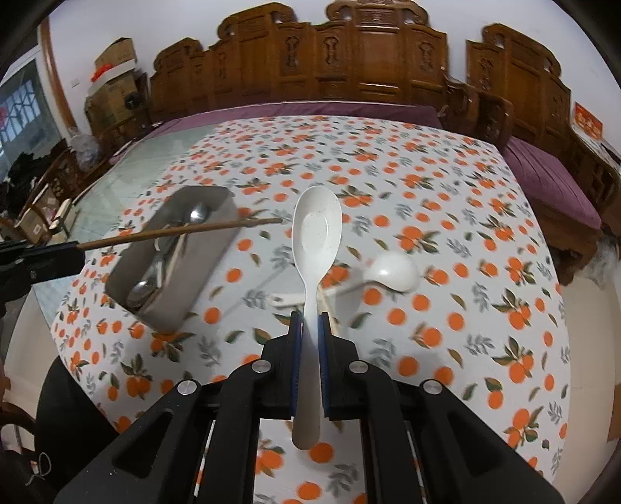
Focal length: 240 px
Input: Camera distance of the white spoon at [316, 233] in millimetres? A rough figure will do.
Output: About 153 millimetres from the camera.
Input: Please identify which of point [429, 190] and point [137, 323] is nearest the camera.
Output: That's point [137, 323].
Input: Kindly provide the distance between point [373, 203] and point [149, 187]. Answer in millimetres. A rough figure will do.
Output: roughly 523 millimetres
Input: Tell me whether point [149, 187] is closer to the camera than point [269, 319].
Output: No
